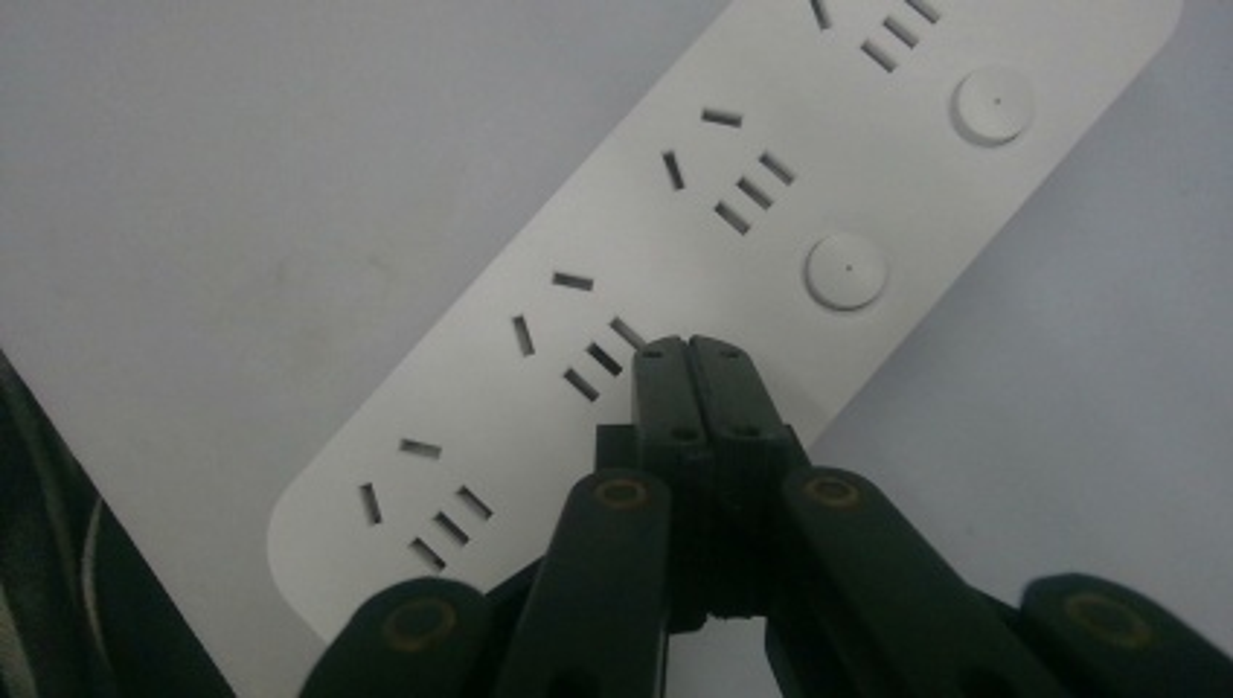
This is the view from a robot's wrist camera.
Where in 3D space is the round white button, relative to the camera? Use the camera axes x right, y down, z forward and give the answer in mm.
(42, -14, 116)
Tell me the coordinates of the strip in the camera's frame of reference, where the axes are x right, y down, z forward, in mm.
(13, -14, 118)
